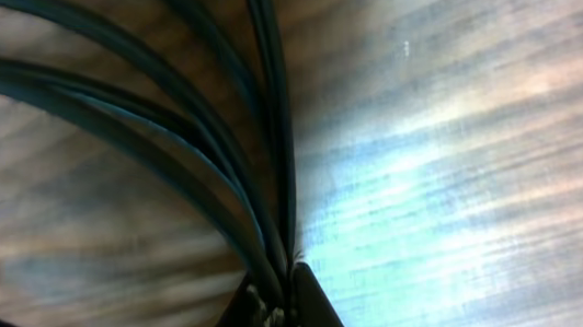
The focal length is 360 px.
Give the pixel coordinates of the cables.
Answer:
(277, 119)

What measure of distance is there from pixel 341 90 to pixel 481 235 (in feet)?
0.20

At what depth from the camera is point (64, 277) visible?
0.10 meters

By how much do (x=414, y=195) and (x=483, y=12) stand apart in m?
0.04

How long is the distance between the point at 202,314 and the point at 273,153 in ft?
0.20

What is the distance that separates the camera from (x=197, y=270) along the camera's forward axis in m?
0.10

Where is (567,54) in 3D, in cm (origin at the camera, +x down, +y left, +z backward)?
(-2.4, -6.1, -7.8)

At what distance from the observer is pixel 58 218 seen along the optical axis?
92 mm

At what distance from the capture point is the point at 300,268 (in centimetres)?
8.6

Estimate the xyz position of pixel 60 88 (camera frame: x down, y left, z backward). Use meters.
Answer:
(-0.016, 0.050, -0.076)

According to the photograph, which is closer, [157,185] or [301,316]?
[301,316]

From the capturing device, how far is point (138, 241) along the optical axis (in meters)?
0.10

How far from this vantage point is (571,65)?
3.12 inches

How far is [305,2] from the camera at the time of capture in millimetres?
71

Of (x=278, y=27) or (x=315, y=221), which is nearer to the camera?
(x=278, y=27)

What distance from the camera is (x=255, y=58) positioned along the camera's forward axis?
75 mm

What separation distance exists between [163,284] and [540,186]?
4.24 inches
